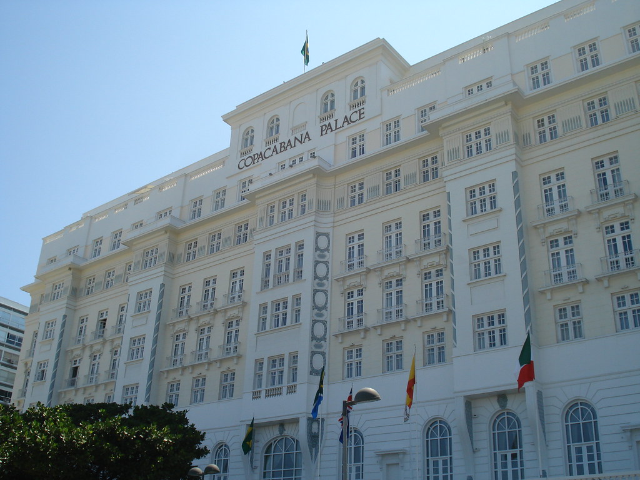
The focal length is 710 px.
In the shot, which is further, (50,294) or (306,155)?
(50,294)

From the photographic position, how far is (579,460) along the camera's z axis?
27.4 meters

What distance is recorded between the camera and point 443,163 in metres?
36.4

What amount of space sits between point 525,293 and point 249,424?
1567 centimetres

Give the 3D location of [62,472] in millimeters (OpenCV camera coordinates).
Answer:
(-9543, 8615, 26188)

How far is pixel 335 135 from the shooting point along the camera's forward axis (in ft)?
139

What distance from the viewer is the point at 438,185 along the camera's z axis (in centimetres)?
3606

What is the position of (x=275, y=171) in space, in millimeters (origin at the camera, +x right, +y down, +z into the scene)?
(-2810, -4303, 44375)

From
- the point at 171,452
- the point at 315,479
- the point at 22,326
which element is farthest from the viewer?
the point at 22,326

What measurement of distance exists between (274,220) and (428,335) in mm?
12651

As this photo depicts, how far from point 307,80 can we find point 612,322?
976 inches

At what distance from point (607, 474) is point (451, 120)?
61.1 feet

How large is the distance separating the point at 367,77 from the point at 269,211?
32.8ft

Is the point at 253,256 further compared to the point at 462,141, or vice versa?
the point at 253,256

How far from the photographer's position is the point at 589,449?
27.4 meters

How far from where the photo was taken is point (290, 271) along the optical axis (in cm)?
3919

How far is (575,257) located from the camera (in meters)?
30.6

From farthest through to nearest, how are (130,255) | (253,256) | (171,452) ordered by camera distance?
(130,255) → (253,256) → (171,452)

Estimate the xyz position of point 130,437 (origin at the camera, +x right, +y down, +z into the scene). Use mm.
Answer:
(-7442, 7787, 27781)

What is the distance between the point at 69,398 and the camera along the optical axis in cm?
4884

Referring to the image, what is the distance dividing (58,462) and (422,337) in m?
16.8

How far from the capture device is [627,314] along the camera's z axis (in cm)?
2852

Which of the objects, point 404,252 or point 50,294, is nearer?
point 404,252
